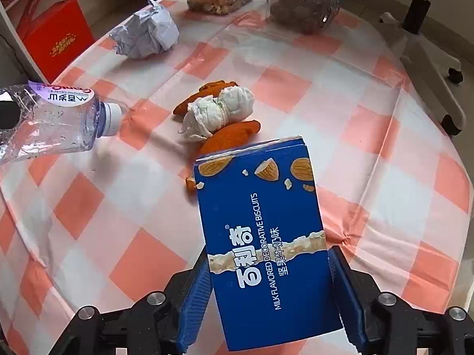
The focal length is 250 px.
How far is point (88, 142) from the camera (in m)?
0.173
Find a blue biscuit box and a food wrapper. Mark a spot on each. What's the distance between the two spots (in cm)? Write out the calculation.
Blue biscuit box: pixel (256, 193), depth ≈ 11.8 cm
Food wrapper: pixel (151, 31), depth ≈ 25.9 cm
Gap across the image ≈ 27.1 cm
Depth gap = 25.9 − 11.8 = 14.1 cm
Total distance = √(gap across the image² + depth gap²) = √(27.1² + 14.1²) = 30.5 cm
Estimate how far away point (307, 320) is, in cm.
10.6
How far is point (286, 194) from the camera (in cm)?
11.7
